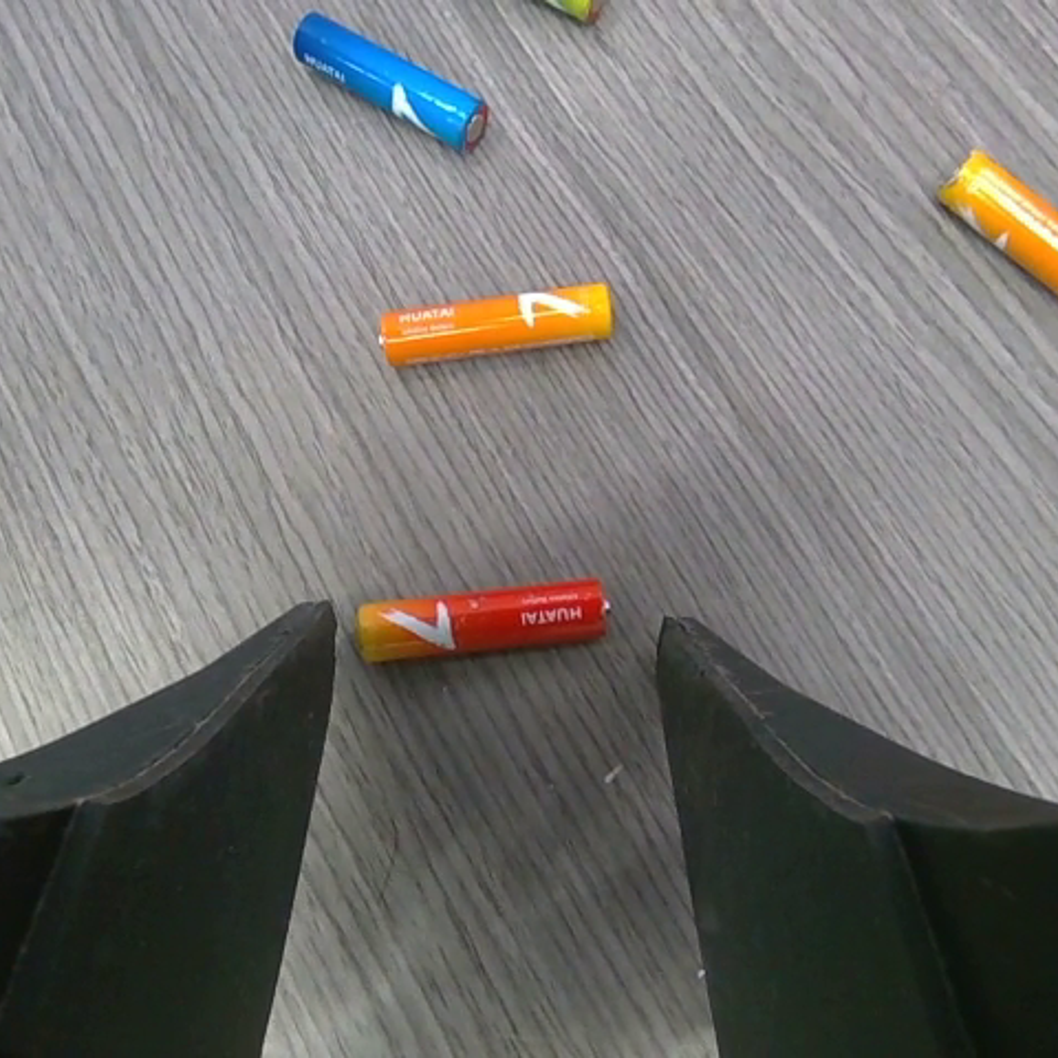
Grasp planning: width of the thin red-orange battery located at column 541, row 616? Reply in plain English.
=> Approximately 11 mm.
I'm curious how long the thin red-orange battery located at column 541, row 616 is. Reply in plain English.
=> It's about 43 mm long.
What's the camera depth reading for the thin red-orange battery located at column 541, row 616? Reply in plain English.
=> Its depth is about 147 mm.
